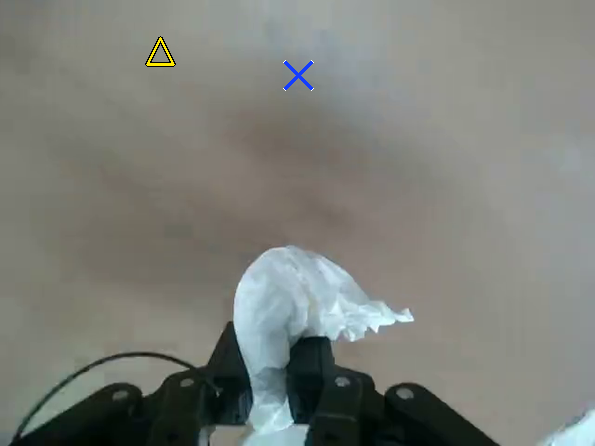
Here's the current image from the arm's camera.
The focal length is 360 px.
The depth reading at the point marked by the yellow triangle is 27.5cm.
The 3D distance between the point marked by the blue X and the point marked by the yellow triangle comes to 10.8cm.
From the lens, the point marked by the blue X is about 28.2cm away.
